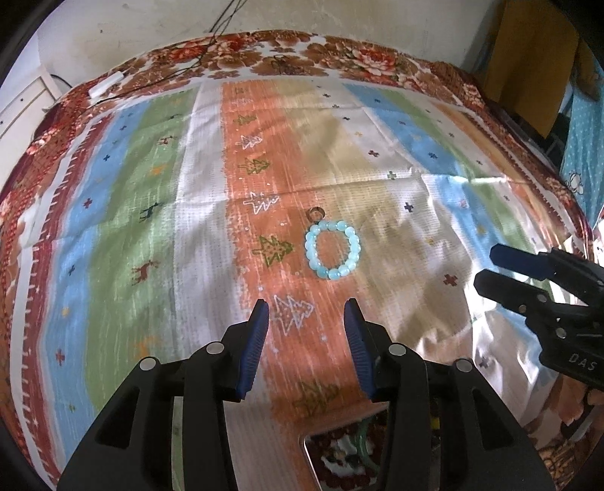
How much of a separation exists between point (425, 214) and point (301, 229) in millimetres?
178

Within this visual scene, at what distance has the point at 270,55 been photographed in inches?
21.60

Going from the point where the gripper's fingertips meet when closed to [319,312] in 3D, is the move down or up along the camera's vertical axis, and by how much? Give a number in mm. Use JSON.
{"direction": "down", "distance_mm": 23}

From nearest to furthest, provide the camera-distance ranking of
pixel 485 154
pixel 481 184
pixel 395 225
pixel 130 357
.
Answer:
pixel 130 357 → pixel 395 225 → pixel 481 184 → pixel 485 154

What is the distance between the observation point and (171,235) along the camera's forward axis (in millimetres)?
226

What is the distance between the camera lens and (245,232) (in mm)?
243

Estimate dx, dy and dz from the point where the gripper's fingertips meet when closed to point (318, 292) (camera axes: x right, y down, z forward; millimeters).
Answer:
(12, 6, 89)

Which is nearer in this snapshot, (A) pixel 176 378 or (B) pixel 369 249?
(A) pixel 176 378

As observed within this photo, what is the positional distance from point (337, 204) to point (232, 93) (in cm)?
37.1

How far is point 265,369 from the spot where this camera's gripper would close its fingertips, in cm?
8.7

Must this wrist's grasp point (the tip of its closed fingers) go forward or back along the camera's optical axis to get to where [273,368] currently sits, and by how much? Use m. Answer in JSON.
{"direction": "forward", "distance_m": 0.046}

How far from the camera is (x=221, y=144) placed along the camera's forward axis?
317 millimetres

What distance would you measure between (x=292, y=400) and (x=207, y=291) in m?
0.12

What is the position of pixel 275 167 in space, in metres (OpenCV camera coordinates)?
(-0.042, -0.111, 0.300)

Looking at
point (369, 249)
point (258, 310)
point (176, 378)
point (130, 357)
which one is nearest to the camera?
point (176, 378)

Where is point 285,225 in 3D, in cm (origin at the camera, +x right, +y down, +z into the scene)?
(-2.3, -2.6, 25.5)

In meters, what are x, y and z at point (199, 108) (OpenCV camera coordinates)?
(-0.212, -0.280, 0.365)

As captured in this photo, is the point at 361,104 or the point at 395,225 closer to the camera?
the point at 395,225

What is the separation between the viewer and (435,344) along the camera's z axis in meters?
0.20

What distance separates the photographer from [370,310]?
0.707 ft

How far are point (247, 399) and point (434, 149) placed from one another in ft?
1.67

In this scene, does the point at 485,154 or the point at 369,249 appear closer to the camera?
the point at 369,249

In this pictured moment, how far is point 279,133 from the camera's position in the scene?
343mm

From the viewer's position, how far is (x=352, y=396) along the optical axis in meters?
0.17

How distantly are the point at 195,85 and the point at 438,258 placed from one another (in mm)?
641

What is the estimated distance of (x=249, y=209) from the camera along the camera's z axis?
0.26 m

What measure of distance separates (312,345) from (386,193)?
219 millimetres
